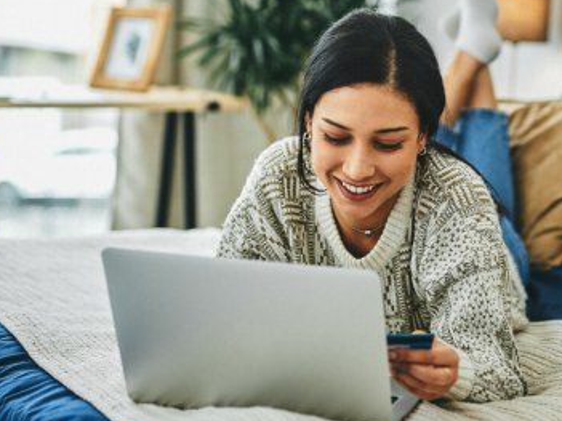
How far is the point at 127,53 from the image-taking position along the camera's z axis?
3.97 metres

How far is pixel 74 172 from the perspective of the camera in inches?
185

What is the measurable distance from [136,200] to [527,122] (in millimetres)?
2335

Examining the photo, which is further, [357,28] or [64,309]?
[64,309]

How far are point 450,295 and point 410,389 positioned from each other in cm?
20

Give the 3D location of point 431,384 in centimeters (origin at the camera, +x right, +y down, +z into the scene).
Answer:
(19, 22, 135)

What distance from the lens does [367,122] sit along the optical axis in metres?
1.47

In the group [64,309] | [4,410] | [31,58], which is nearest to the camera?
[4,410]

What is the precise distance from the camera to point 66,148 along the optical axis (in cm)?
466

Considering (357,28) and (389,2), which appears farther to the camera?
(389,2)

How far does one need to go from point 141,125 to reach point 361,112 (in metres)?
3.14

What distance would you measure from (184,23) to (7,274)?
2556 millimetres

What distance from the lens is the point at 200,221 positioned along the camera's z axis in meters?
4.76

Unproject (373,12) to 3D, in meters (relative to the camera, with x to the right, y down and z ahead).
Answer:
(0.14, -0.31, 1.66)

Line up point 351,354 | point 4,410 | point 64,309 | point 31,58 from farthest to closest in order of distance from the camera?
point 31,58
point 64,309
point 4,410
point 351,354

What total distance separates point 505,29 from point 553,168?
151cm

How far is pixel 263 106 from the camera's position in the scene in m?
4.30

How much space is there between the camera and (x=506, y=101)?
283cm

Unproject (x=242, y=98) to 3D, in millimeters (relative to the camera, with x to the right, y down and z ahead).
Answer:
(-152, -445, 4330)

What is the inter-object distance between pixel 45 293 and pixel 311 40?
98.1 inches

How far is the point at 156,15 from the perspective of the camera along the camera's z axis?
13.2 feet

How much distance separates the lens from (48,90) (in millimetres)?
3725
